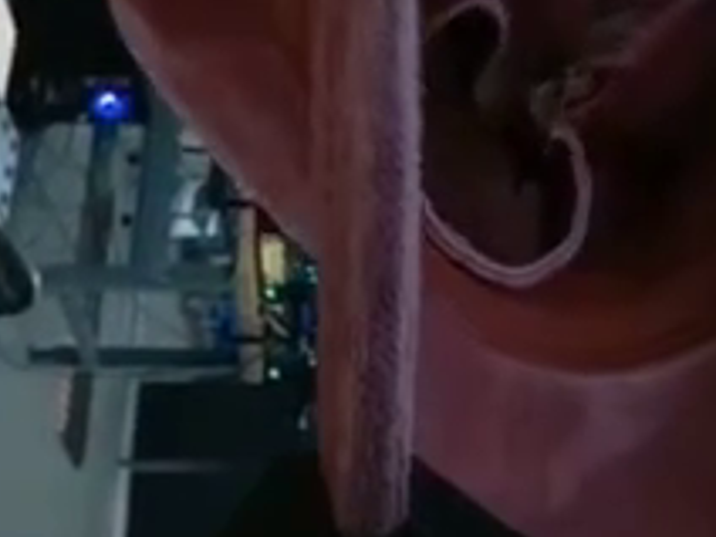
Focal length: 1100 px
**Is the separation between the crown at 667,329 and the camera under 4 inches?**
no

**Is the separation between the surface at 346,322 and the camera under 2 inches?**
no

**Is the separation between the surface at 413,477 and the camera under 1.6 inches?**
no

